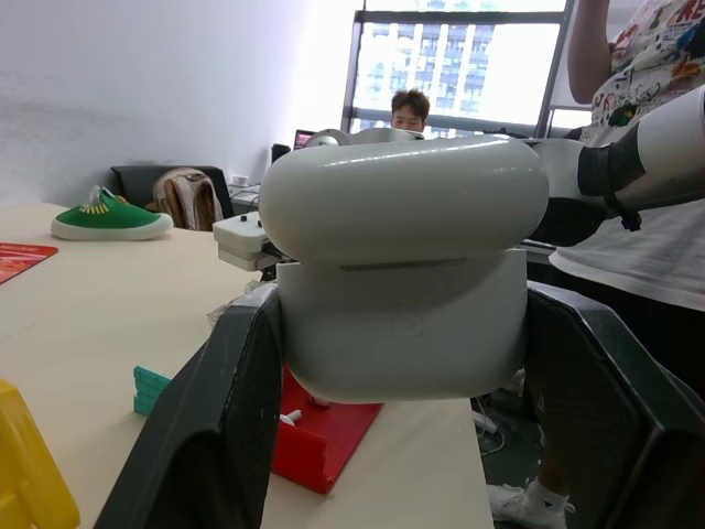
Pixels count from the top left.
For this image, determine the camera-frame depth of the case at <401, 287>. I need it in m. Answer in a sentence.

I'd say 0.088 m.

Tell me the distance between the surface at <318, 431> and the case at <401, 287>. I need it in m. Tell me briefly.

approx 0.245 m

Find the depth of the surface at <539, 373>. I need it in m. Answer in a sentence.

I'd say 0.085 m.

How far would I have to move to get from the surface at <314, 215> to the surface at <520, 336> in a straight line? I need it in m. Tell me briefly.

Estimated: 0.049 m.

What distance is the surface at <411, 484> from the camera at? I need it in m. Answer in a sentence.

It's roughly 0.274 m from the lens.

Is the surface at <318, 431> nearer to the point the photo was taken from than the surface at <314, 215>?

no

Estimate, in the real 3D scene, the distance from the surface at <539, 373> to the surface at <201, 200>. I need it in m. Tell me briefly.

Looks like 1.215 m.

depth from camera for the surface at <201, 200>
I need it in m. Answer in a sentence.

I'd estimate 1.199 m.

